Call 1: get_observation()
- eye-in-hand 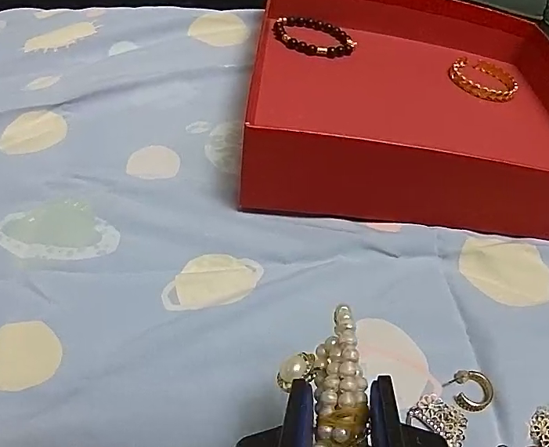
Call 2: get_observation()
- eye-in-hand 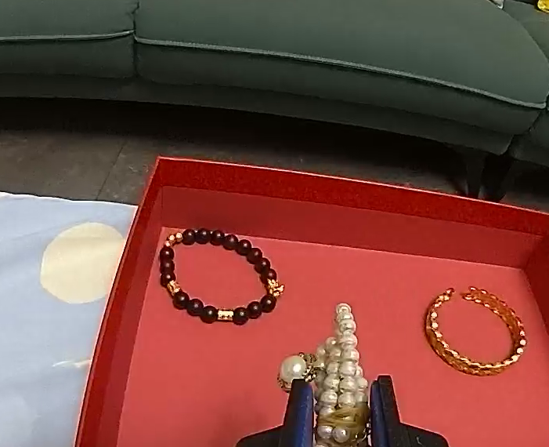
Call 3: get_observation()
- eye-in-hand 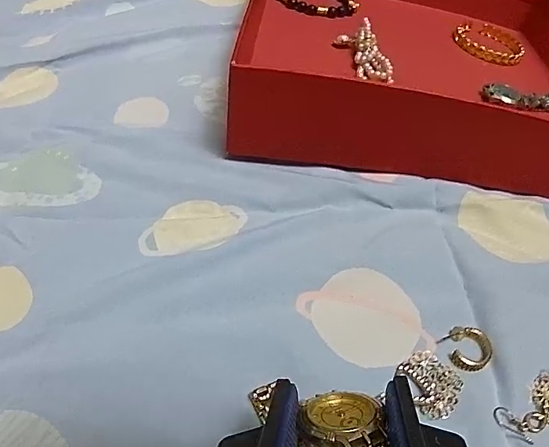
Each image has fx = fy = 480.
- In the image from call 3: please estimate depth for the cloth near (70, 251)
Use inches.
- 7.2 inches.
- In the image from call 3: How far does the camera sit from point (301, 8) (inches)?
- 13.3 inches.
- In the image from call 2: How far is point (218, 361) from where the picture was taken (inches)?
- 8.6 inches.
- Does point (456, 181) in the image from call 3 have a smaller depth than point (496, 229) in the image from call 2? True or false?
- True.
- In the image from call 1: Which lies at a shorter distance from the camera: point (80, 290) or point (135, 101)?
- Point (80, 290).
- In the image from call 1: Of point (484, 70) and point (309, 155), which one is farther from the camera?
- Point (484, 70).
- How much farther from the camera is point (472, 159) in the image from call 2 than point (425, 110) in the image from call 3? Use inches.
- 28.8 inches.
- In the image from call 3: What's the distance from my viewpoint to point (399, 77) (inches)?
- 11.5 inches.
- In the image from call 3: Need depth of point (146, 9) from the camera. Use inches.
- 12.9 inches.
